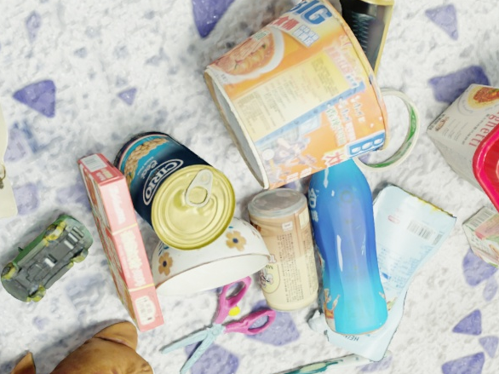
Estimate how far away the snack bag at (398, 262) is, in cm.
86.1
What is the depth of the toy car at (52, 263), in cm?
70.6
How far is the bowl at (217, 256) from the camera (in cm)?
73.8
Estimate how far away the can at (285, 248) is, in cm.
78.7
